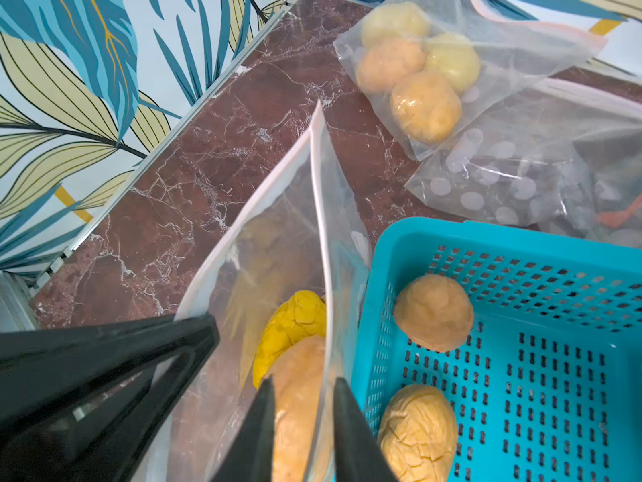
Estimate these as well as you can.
distance camera to the surface at <361, 194>: 36.2 cm.
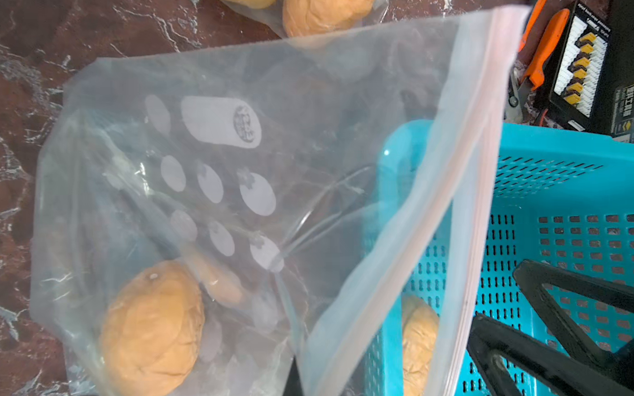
distance camera to the surface at <572, 68>: 36.5 cm.
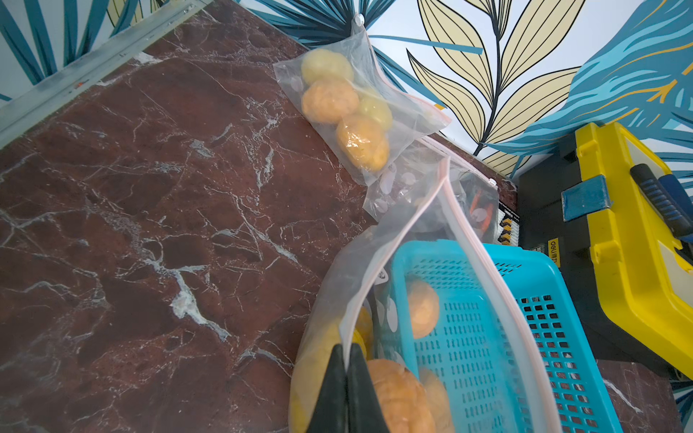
distance camera to the surface at <571, 52>: 39.3 cm.
